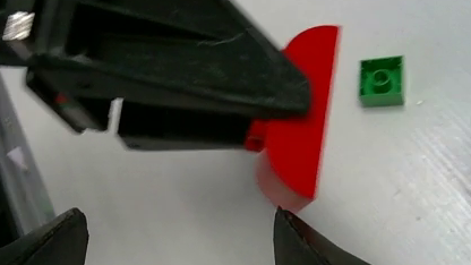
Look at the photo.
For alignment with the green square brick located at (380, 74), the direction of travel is right.
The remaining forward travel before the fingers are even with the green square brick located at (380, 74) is 7.6in.
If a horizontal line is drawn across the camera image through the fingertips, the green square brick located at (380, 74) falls above it.
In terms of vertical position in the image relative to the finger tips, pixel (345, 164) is further up.
